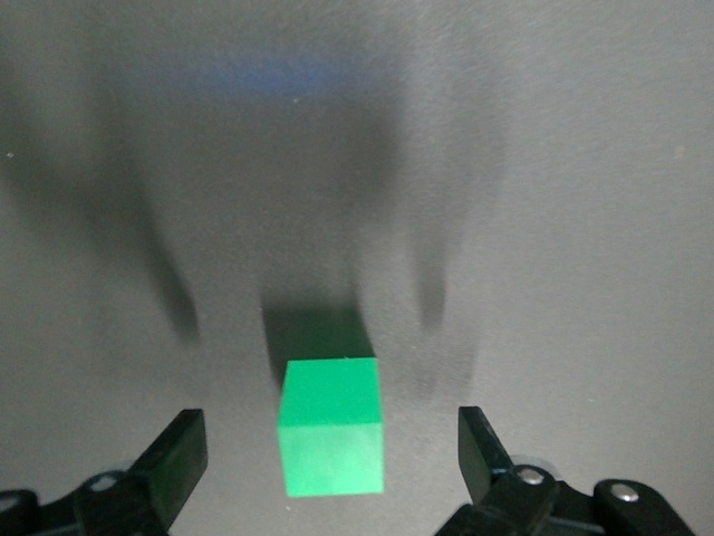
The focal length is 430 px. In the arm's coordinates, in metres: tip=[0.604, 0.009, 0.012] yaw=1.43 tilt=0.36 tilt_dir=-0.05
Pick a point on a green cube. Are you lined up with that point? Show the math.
Green cube: pixel (330, 430)
Where the gripper would land: (333, 436)
Offset right in the picture: about 0.001 m
Offset up in the picture: about 0.023 m
Picture right, in the arm's axes = (cos(yaw), sin(yaw)) = (cos(1.43), sin(1.43)) = (0.140, 0.990)
Picture up, in the arm's axes = (-sin(yaw), cos(yaw)) = (-0.990, 0.140)
Move = offset right * picture right + offset up * picture up = 0.001 * (0.140, 0.990) + 0.023 * (-0.990, 0.140) = (-0.023, 0.004) m
Target = tip + move = (0.604, 0.009) + (-0.023, 0.004) = (0.581, 0.013) m
Length of the move = sqrt((-0.023)^2 + 0.004^2) = 0.023 m
Lined up (within 0.02 m)? 0.023 >= 0.02, so no
